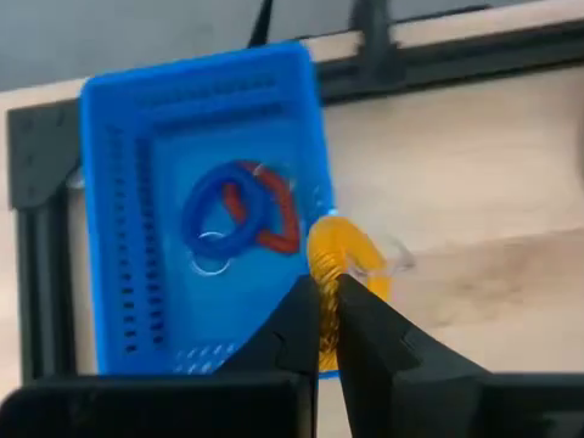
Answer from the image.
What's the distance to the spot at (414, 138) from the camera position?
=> ~232 mm
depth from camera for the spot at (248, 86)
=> ~204 mm
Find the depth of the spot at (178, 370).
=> ~206 mm
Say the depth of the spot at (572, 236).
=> ~216 mm
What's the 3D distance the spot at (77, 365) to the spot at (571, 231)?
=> ~290 mm
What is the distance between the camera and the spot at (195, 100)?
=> ~211 mm
